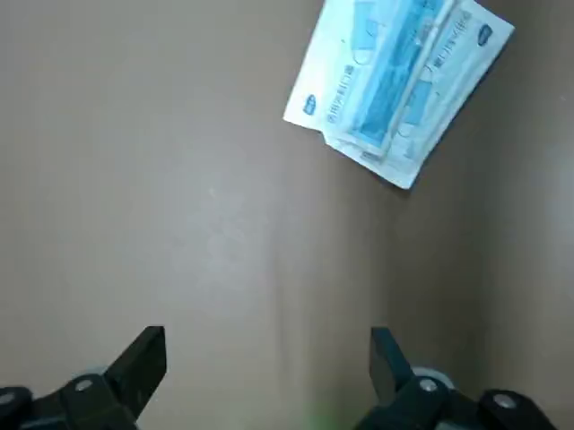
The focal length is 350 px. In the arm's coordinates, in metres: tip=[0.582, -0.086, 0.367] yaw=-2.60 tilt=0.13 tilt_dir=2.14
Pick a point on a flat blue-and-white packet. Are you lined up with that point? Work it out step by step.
Flat blue-and-white packet: pixel (394, 85)
Where the gripper would land: (286, 189)
Gap right in the image ≈ 0.140 m
Gap up in the image ≈ 0.141 m
Image right, in the arm's axes = (cos(yaw), sin(yaw)) = (cos(-2.60), sin(-2.60)) = (-0.857, -0.516)
Image up, in the arm's axes = (-sin(yaw), cos(yaw)) = (0.516, -0.857)
Move = gap right · image right + gap up · image up = 0.140 · (-0.857, -0.516) + 0.141 · (0.516, -0.857) = (-0.047, -0.193) m
Goal = tip + move = (0.582, -0.086) + (-0.047, -0.193) = (0.535, -0.279) m
Length of the move = √((-0.047)² + (-0.193)²) = 0.199 m
Lined up (within 0.02 m)? 0.199 ≥ 0.02, so no
